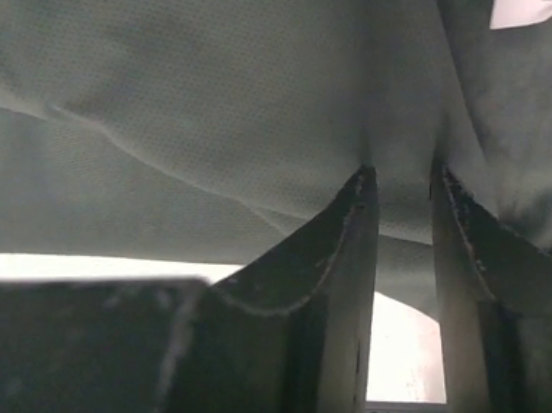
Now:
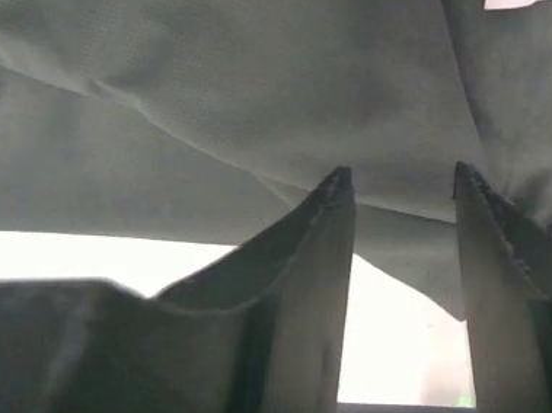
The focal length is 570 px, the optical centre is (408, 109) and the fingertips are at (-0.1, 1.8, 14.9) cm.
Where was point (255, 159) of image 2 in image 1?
[239, 186]
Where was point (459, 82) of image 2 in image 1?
[461, 99]
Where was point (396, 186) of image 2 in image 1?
[398, 213]
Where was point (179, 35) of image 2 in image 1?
[144, 55]
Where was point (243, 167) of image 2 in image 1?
[227, 195]
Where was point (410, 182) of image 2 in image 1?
[408, 205]
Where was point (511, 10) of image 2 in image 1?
[522, 28]
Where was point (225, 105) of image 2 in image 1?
[201, 130]
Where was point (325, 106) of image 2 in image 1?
[313, 129]
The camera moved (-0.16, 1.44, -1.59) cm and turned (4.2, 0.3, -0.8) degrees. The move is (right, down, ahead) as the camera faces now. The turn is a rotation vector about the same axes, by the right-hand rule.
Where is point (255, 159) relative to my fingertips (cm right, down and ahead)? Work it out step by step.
Match in image 1: (239, 186)
Lens distortion: small
Without the rotation = (239, 186) rotated by (-4.2, -0.3, 0.8) degrees = (232, 227)
Parallax in y = 227 - 159 = 68 px
Pixels from centre = 227 - 109 = 118 px
Depth = (focal length * move down - pixels from centre * move ahead) / parallax = (570 * 1.44 - 118 * (-1.59)) / 68 = (820.8 - (-187.62)) / 68 = 1008.42 / 68 = 14.8 cm
Right of the camera = (x - centre x) * depth / focal length = (255 - 408) * 14.8 / 570 = -4.0 cm
Down from the camera = (y - centre y) * depth / focal length = (159 - 109) * 14.8 / 570 = 1.3 cm
From the fingertips = (right, down, depth) - fingertips = (-4.0, 1.3, 14.8) - (-0.1, 1.8, 14.9) = (-3.9, -0.5, -0.1) cm
If I closed now, would that point be between the fingertips? maybe
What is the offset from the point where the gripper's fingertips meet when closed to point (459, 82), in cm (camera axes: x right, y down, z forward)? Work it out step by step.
Match in image 1: (461, 99)
Lens distortion: small
Without the rotation = (461, 99) rotated by (-4.2, -0.3, 0.8) degrees = (458, 142)
Parallax in y = 142 - 82 = 60 px
Pixels from centre = 142 - 109 = 33 px
Depth = (focal length * move down - pixels from centre * move ahead) / parallax = (570 * 1.44 - 33 * (-1.59)) / 60 = (820.8 - (-52.47)) / 60 = 873.27 / 60 = 14.6 cm
Right of the camera = (x - centre x) * depth / focal length = (459 - 408) * 14.6 / 570 = 1.3 cm
Down from the camera = (y - centre y) * depth / focal length = (82 - 109) * 14.6 / 570 = -0.7 cm
From the fingertips = (right, down, depth) - fingertips = (1.3, -0.7, 14.6) - (-0.1, 1.8, 14.9) = (1.4, -2.5, -0.3) cm
If I closed now, would that point be between the fingertips? no
